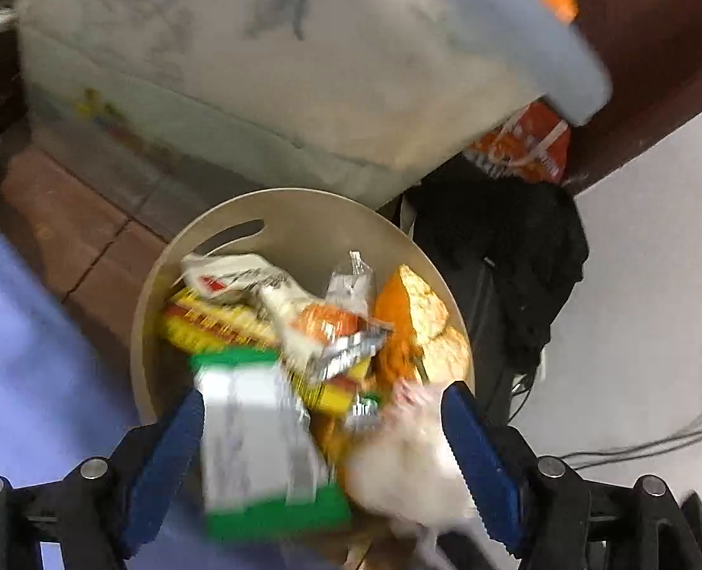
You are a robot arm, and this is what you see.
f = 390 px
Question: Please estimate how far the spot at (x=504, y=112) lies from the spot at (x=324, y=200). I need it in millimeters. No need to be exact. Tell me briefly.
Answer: The distance is about 127 mm.

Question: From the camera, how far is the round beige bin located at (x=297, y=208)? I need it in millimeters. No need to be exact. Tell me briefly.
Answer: It's roughly 249 mm from the lens.

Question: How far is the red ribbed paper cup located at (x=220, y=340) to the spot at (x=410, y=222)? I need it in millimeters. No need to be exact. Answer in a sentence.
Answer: I don't see the red ribbed paper cup anywhere in the frame.

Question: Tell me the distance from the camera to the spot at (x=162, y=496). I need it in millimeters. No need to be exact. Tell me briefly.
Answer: I'd estimate 73 mm.

